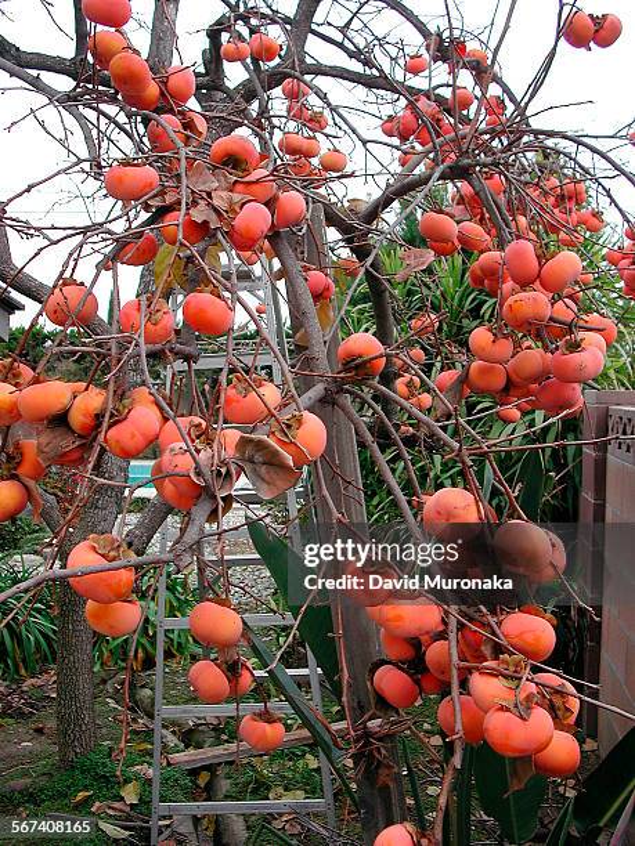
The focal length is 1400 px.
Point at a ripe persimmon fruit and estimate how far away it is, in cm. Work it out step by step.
Location: (518, 731)
Edge pixels: (483, 730), (552, 731)
Span in the image = √((552 - 483)² + (731 - 730)²) = 69 px
True span ≈ 7.5 cm
Depth = focal length × true span / span in the image = 1400 × 7.5 / 69 = 152.2 cm
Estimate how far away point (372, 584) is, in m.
1.713
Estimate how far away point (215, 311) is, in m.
1.716
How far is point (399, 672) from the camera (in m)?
1.776
